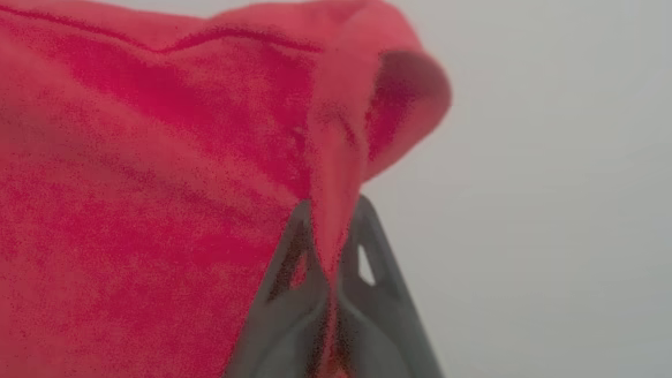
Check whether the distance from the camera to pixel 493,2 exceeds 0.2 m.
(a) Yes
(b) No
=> a
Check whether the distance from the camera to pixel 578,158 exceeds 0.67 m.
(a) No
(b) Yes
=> a
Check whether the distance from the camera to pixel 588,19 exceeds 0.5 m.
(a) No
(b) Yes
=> a
